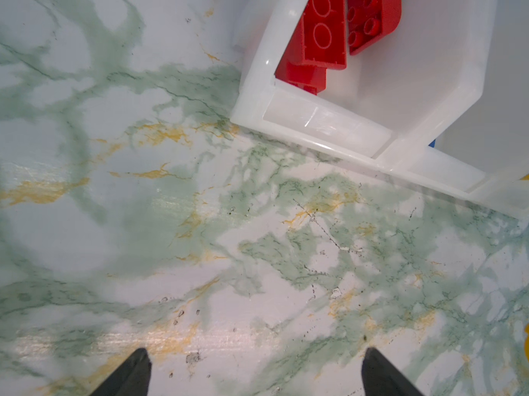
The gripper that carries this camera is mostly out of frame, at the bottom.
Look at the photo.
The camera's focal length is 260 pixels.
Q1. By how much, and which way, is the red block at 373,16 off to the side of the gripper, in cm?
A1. right 8.5

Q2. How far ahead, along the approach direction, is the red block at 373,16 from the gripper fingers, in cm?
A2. 15.7

